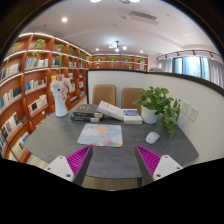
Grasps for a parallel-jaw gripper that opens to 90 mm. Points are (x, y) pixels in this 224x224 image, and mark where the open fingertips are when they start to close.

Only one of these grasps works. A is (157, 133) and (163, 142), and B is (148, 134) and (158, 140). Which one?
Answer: B

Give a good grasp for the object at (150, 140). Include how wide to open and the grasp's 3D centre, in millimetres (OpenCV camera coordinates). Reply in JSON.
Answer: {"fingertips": [[145, 137], [155, 143]], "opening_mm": 73, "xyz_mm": [224, 166, 456]}

